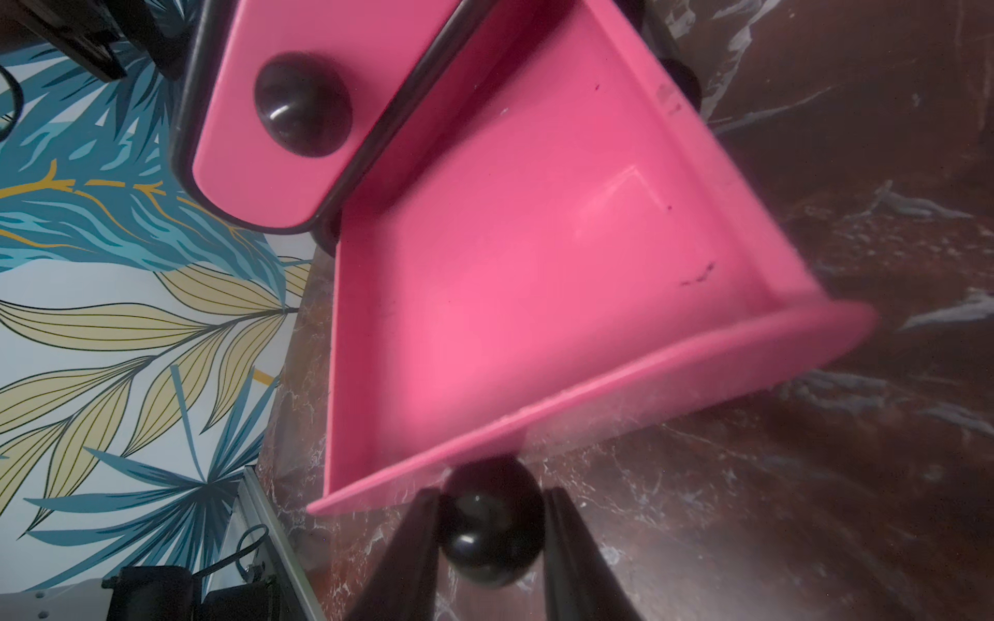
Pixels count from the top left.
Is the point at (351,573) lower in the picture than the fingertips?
Yes.
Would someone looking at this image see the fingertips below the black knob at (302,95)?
Yes.
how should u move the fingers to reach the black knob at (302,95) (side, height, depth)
I can touch the black knob at (302,95) with my fingertips by moving 0.060 m to the left, 0.094 m up and 0.064 m forward.
